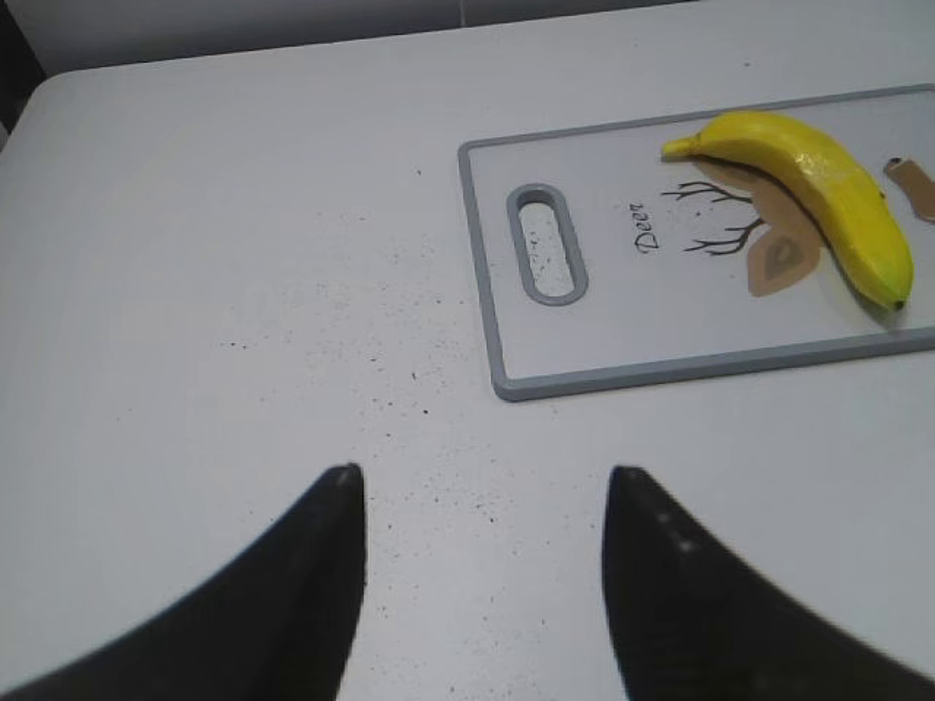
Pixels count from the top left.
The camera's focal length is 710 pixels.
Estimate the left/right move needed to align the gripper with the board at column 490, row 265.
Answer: 0.7 centimetres to the right.
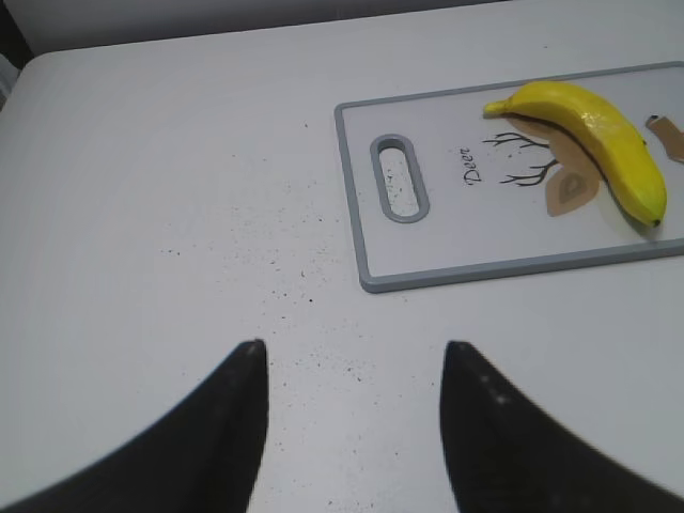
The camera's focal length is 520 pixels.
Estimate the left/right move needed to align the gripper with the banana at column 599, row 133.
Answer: 20.9 centimetres to the right.
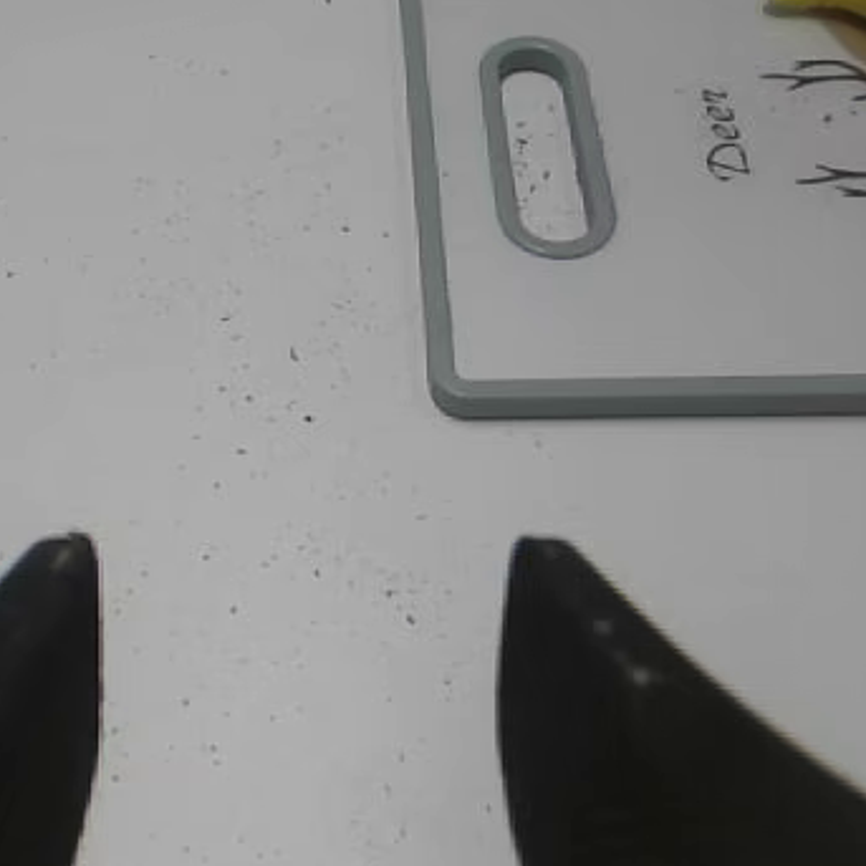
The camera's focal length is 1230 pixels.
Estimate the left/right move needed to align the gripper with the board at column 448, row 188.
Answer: 5.8 centimetres to the right.
